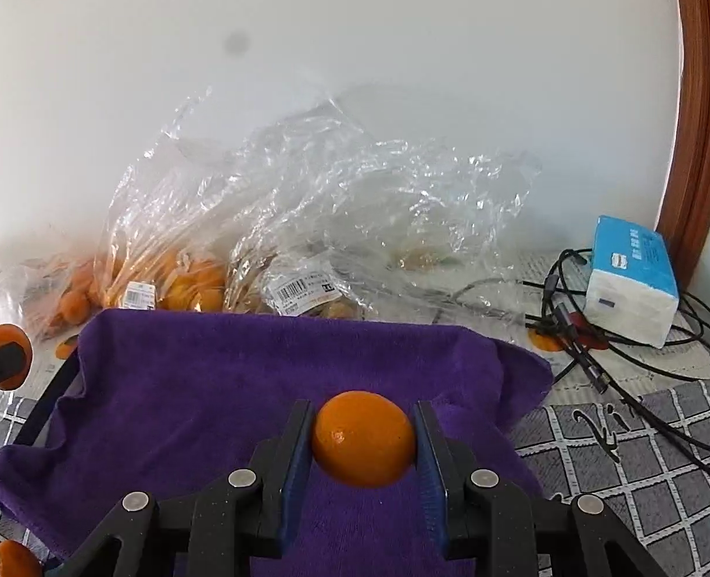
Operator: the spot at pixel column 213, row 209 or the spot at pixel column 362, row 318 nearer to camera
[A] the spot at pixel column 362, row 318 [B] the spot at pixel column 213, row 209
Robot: A
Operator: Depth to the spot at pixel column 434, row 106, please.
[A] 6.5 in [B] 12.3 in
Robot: B
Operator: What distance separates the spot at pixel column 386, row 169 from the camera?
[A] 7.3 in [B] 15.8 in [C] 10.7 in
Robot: C
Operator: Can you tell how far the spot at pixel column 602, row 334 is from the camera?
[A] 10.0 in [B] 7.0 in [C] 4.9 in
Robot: A
